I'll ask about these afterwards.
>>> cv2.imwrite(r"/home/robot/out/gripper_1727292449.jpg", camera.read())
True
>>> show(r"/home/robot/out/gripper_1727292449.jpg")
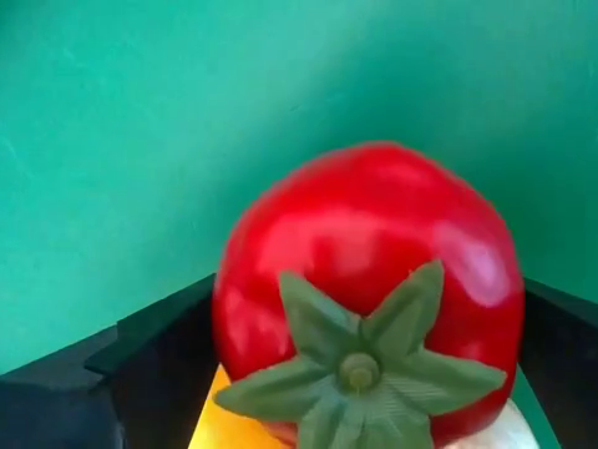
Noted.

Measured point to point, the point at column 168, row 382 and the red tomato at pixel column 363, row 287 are 4.1 cm apart.
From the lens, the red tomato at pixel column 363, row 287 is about 6.8 cm away.
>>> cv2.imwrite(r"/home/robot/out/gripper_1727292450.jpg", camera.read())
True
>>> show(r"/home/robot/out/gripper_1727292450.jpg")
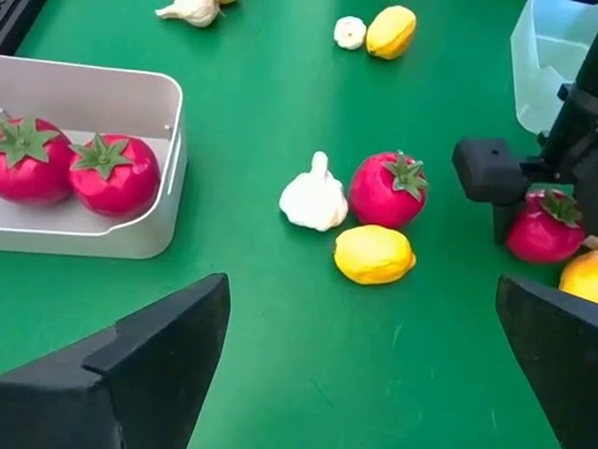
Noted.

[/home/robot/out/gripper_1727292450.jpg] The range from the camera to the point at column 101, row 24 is 47.1 cm.
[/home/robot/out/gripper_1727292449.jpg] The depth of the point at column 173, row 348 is 7.8 cm.
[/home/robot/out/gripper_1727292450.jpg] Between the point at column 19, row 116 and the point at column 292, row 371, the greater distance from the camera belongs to the point at column 19, row 116.
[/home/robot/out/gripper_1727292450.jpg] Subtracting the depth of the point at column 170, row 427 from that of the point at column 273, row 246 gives 29.0 cm.
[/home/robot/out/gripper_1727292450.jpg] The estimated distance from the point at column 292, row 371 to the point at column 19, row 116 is 33.4 cm.
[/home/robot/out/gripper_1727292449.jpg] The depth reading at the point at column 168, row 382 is 7.7 cm.
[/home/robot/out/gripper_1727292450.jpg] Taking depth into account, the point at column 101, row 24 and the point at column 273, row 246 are 33.2 cm apart.
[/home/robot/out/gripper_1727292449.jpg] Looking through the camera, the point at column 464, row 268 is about 6.7 cm away.
